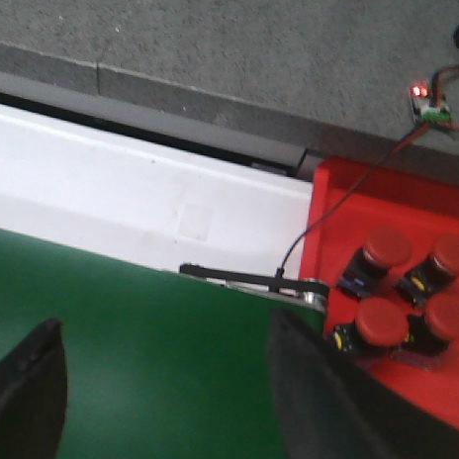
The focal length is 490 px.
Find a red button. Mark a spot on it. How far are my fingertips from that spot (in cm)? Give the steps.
Where the fingertips would meet: at (173, 351), depth ≈ 11.7 cm
Red button: at (380, 321), depth ≈ 35.2 cm
Forward = object depth - fingertip depth = 35.2 - 11.7 = 23.5 cm
Right of the fingertips ≈ 15.4 cm
Down from the fingertips ≈ 4.2 cm
Distance = √(forward² + right² + down²) = √(23.5² + 15.4² + 4.2²) = 28.4 cm
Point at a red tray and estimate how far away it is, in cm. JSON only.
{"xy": [426, 209], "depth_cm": 50.1}
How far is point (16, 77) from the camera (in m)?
0.524
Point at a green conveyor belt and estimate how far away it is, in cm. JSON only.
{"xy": [165, 348], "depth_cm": 34.3}
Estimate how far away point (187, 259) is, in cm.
45.9
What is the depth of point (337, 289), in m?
0.447
